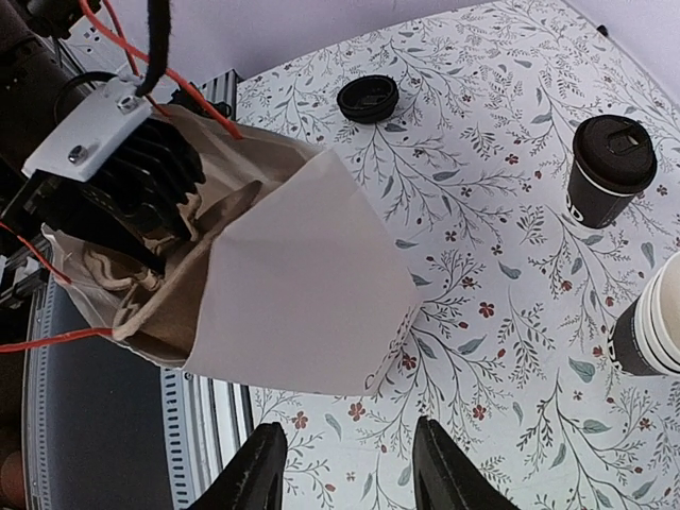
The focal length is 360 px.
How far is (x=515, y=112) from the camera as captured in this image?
17.30 inches

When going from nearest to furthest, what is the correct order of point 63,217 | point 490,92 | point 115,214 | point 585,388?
point 115,214 < point 63,217 < point 585,388 < point 490,92

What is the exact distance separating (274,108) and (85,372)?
0.56 meters

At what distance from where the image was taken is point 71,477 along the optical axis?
1.313 feet

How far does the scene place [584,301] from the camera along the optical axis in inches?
12.51

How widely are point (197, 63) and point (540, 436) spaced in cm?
85.9

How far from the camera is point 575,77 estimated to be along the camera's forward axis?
1.433 ft

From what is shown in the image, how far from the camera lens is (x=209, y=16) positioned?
570 mm

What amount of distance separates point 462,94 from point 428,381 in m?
0.40

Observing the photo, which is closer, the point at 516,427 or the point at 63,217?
the point at 63,217

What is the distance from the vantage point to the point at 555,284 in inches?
13.23

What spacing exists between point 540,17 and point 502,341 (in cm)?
60.5

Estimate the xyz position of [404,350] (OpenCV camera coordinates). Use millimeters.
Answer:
(64, 99, 358)

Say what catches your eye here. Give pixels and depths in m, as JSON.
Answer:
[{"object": "counter", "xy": [510, 64], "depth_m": 0.481}]

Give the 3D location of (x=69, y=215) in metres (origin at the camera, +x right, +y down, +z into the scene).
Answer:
(-0.129, -0.018, 0.138)

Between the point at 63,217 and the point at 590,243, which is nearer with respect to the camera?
the point at 63,217

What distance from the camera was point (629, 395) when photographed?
0.26 metres

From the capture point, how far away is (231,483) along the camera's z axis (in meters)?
0.06
